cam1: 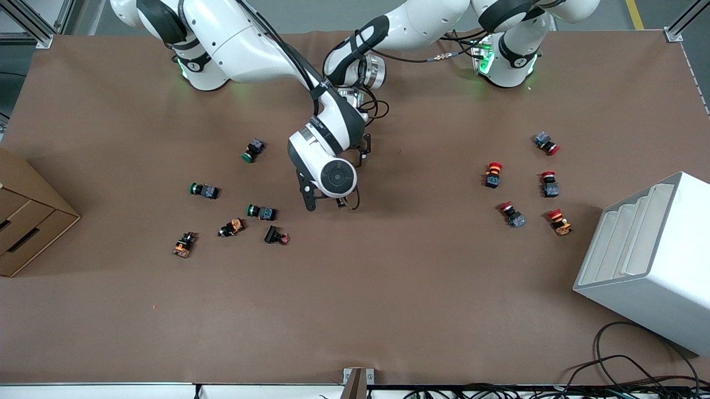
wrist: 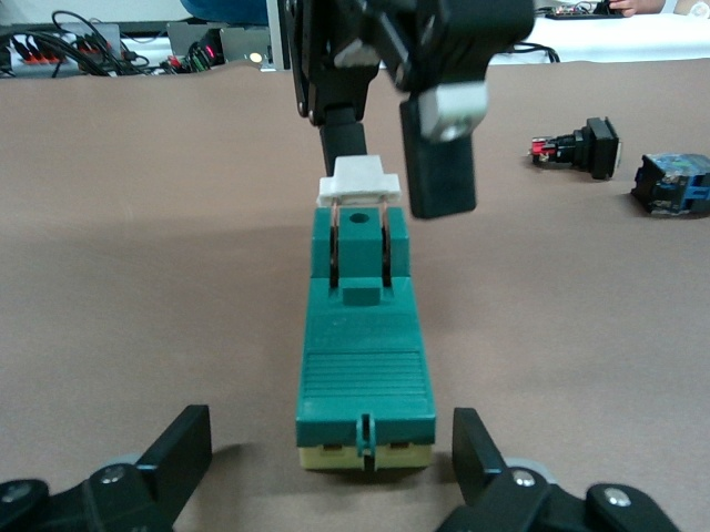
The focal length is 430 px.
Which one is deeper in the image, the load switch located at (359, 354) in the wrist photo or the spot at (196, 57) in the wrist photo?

spot at (196, 57) in the wrist photo

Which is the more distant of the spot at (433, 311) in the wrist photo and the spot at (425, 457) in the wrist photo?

spot at (433, 311) in the wrist photo

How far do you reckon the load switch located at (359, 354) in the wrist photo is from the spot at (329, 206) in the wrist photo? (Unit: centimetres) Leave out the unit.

7.7

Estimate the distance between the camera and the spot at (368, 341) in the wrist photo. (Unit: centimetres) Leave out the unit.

15.4

